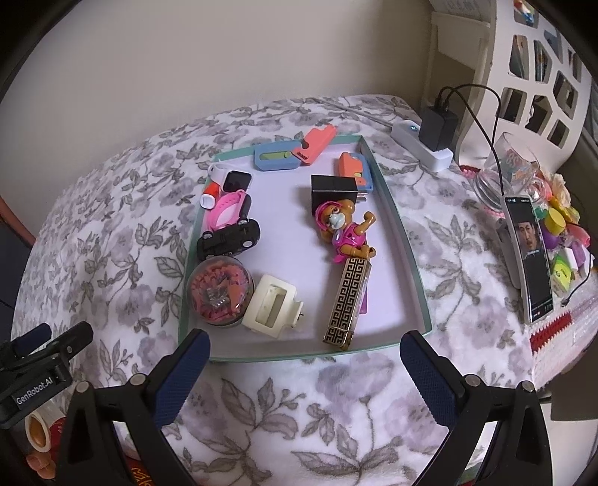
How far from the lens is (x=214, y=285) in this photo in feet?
0.698

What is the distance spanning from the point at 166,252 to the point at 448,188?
0.416m

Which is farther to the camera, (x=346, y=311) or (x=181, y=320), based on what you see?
(x=181, y=320)

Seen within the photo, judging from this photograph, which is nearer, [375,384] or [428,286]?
[375,384]

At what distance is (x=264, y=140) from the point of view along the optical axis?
1.217 ft

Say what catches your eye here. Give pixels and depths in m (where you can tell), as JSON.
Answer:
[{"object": "white shelf", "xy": [538, 71]}, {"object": "charger", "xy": [430, 138], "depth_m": 0.273}, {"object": "glass jar", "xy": [508, 168]}, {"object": "teal-rimmed tray", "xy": [415, 277], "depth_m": 0.201}, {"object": "gold patterned bar", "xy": [350, 299], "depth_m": 0.193}, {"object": "pink watch", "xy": [226, 213], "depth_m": 0.290}]

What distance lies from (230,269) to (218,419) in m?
0.150

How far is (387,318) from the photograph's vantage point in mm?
209

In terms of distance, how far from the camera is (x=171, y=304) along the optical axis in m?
0.238

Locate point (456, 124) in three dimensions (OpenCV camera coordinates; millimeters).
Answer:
(228, -206, 237)

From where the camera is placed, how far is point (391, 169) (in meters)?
0.307

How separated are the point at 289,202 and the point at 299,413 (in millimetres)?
241

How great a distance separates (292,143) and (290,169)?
0.044m

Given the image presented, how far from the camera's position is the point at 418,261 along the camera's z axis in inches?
9.22

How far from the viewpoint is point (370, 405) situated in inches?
6.75

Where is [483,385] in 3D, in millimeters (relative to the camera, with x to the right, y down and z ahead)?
(64, 44, 54)

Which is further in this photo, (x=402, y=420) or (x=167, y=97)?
(x=167, y=97)

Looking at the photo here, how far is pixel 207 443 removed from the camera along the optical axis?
0.160 meters
